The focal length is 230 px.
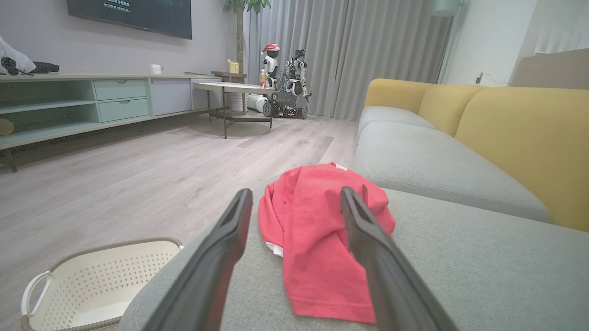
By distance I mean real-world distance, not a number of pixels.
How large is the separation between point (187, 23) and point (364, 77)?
2501 mm

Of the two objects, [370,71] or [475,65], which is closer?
[475,65]

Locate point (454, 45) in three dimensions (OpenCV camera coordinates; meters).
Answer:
(1.979, -1.622, 2.697)

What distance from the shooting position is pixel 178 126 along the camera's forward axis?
2.34 metres

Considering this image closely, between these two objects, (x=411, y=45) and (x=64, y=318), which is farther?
(x=411, y=45)

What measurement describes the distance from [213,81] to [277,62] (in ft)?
4.69

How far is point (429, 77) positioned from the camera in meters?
3.22

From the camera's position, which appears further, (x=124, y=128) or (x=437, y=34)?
(x=437, y=34)

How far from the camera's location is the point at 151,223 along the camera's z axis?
91.6cm

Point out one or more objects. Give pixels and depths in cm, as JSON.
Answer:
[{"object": "garment", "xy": [317, 234], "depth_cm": 26.7}, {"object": "basket", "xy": [60, 294], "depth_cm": 50.2}]

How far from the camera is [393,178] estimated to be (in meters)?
0.70

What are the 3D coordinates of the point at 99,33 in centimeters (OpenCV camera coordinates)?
(-152.3, -111.2, 165.7)

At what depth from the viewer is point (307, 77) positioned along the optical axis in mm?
3689

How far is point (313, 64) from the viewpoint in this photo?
359.8cm

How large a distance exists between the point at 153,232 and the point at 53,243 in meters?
0.32

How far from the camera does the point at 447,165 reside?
753 mm

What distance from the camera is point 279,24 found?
11.608ft

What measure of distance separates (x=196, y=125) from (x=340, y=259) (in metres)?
2.55
